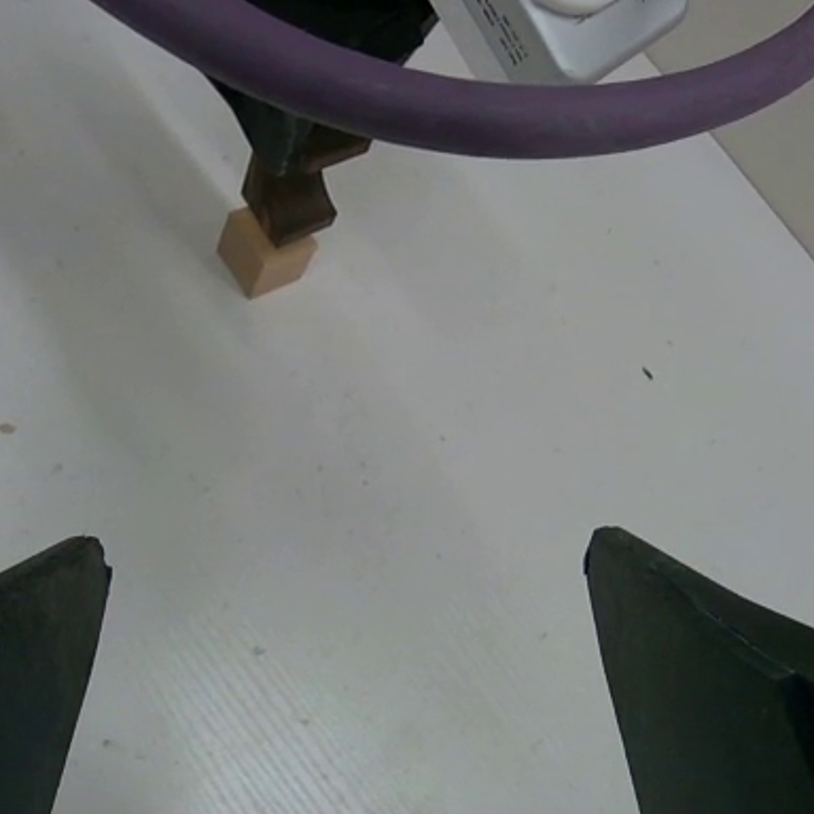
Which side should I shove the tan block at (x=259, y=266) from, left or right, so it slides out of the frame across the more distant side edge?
Left.
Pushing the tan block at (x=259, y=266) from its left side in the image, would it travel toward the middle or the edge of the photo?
The middle.
